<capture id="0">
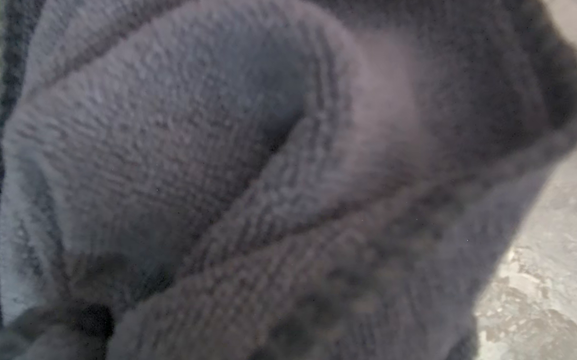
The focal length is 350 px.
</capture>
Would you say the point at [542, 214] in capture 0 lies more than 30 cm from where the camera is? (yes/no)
no
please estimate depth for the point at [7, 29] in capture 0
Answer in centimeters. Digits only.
7.7
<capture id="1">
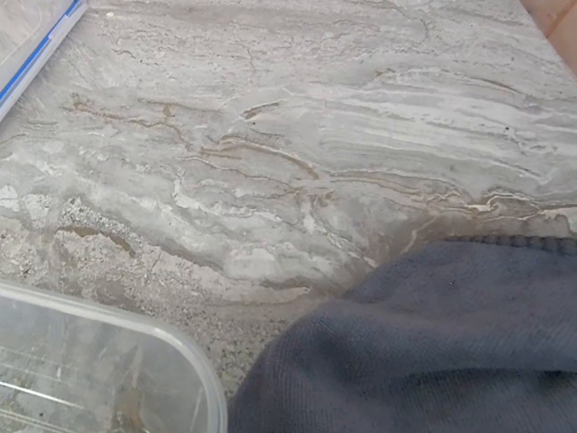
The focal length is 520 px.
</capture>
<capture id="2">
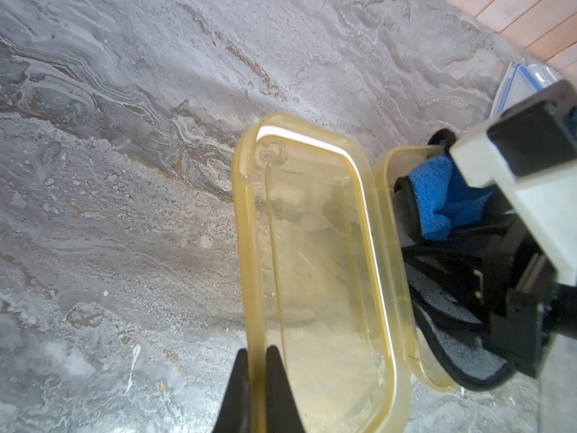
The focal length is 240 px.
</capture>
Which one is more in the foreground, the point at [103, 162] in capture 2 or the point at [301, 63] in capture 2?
point at [103, 162] in capture 2
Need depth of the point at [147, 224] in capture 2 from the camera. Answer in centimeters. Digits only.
17.4
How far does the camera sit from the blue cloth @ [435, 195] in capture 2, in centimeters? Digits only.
18.0
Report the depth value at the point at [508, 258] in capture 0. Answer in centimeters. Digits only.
15.6
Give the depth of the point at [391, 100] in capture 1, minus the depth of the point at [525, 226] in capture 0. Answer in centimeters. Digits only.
18.9
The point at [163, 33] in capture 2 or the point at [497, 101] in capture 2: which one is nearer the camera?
point at [163, 33] in capture 2
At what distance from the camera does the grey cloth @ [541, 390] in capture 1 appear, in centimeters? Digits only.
18.9
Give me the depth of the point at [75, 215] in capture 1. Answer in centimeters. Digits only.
24.9
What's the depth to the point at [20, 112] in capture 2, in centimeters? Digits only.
15.1
